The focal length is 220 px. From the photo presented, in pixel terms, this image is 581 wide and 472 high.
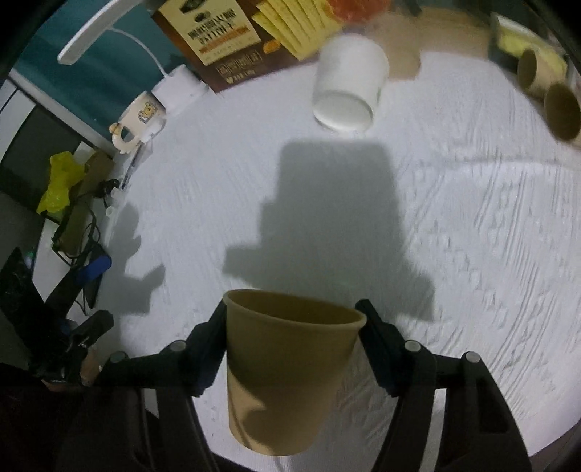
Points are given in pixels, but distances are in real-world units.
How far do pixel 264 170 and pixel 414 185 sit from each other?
0.446 ft

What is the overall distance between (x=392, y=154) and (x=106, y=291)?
427mm

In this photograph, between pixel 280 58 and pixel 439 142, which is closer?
pixel 439 142

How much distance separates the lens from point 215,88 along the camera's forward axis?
319 mm

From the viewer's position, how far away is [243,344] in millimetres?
80

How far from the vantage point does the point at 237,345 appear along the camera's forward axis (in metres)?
0.08

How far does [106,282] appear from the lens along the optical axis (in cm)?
26.8

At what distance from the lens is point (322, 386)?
8.1cm

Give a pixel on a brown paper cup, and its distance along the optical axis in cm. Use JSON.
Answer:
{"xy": [287, 367], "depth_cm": 7.4}

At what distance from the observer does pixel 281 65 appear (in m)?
0.27

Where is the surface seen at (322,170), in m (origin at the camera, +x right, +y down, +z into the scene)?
(0.025, -0.062, 0.182)

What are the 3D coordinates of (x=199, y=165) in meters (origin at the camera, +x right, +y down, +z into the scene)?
(-0.119, -0.100, 0.253)

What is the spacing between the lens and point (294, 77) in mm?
256

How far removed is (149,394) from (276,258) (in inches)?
8.86

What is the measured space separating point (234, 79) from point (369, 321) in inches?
15.92

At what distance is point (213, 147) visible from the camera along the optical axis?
10.09 inches

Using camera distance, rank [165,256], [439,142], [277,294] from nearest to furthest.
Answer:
[277,294]
[439,142]
[165,256]

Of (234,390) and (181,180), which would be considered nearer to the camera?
(234,390)
